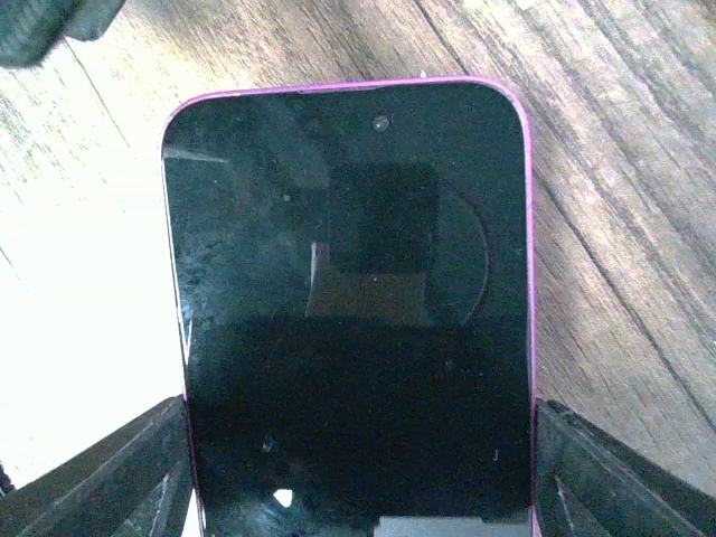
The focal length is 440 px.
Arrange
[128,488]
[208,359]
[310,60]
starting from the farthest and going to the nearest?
1. [310,60]
2. [208,359]
3. [128,488]

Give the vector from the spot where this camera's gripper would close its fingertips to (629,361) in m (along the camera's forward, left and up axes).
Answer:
(0.012, -0.066, 0.011)

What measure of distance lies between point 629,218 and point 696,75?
3.6cm

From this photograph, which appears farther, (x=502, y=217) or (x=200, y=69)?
(x=200, y=69)

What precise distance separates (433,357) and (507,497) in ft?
0.11

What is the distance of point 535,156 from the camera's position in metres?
0.11

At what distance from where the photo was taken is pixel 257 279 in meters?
0.09

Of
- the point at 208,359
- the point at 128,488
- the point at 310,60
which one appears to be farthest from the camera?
the point at 310,60

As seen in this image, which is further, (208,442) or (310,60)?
(310,60)

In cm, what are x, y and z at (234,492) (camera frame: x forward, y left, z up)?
(9.1, 2.5, -4.7)

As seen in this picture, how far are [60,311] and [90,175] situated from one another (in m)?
0.04

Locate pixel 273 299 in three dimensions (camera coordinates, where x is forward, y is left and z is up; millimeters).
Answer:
(86, 16, -6)

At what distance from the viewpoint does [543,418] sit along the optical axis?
86mm

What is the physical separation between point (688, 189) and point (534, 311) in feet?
0.18

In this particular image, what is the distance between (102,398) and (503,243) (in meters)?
0.12

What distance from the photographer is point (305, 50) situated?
0.12 m

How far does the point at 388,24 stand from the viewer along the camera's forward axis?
0.11 meters

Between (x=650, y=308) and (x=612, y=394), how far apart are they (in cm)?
2.3

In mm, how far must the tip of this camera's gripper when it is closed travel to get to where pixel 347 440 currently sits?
8

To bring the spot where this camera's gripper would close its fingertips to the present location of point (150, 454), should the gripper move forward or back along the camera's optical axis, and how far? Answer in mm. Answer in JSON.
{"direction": "back", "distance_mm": 21}

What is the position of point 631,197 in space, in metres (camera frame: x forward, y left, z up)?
(0.105, -0.067, 0.017)

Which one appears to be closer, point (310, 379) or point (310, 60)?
point (310, 379)

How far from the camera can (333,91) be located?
0.265ft

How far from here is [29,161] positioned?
12.7 centimetres

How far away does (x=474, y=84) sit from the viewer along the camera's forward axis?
3.16 inches

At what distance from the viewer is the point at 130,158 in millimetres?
123

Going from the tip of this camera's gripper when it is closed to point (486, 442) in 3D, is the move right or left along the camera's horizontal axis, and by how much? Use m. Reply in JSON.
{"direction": "right", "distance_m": 0.024}
